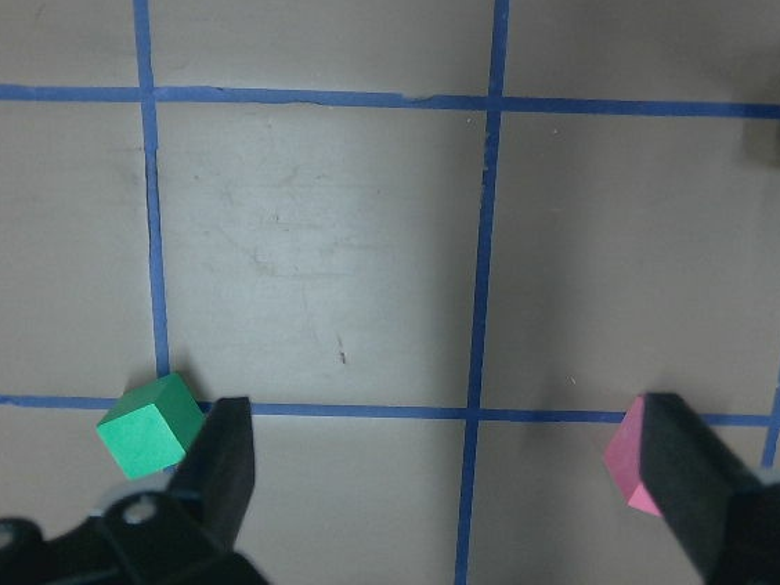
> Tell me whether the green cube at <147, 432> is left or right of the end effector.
Confirmed: left.
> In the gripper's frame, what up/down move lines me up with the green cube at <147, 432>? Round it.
Shift 0.15 metres down.
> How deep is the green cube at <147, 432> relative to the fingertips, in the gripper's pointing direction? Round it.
Still 0.26 metres.
